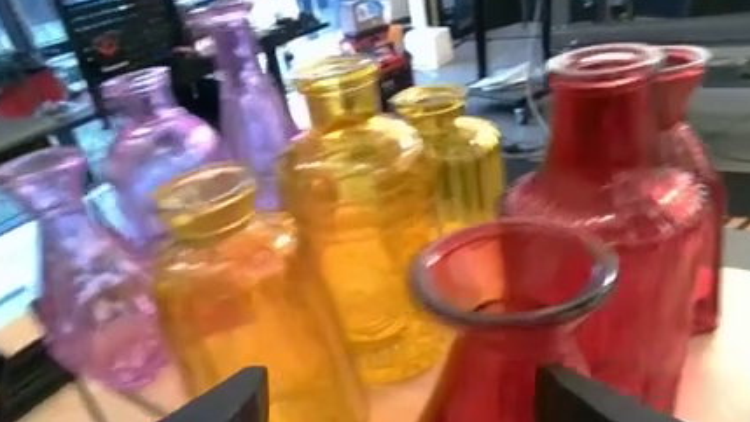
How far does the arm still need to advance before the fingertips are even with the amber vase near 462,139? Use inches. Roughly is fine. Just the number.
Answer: 7
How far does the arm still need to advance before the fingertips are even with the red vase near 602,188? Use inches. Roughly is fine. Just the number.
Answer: 2
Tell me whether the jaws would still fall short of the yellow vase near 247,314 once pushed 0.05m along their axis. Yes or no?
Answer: yes
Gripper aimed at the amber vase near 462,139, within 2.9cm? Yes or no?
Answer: no
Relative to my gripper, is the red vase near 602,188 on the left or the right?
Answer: right
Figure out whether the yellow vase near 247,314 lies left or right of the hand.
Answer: left
